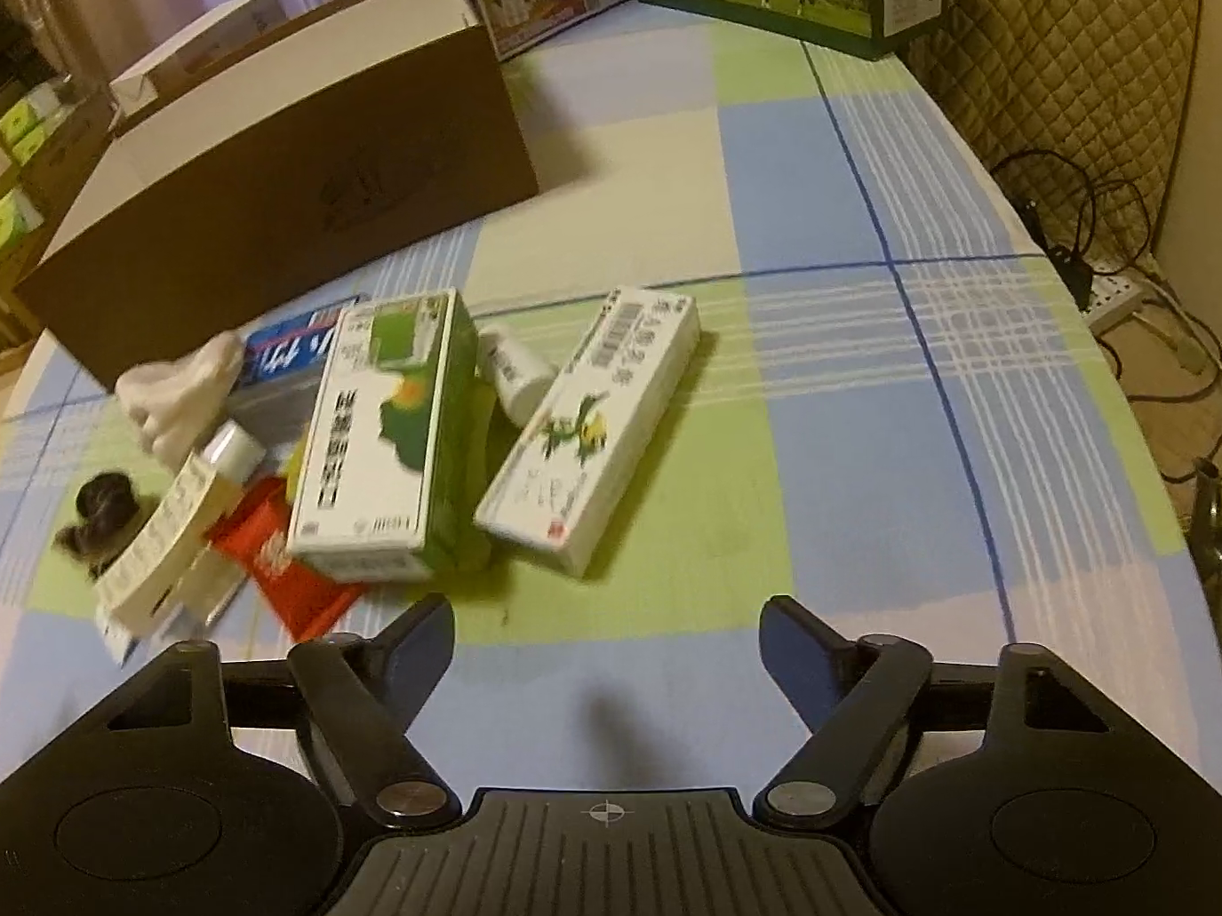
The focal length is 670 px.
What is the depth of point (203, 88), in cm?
43.4
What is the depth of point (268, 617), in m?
0.256
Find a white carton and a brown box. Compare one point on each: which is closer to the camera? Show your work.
White carton: pixel (550, 500), depth: about 23.0 cm
Brown box: pixel (363, 127), depth: about 31.0 cm
Compare the depths: 23.0 < 31.0
Answer: white carton
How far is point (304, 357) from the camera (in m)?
0.303
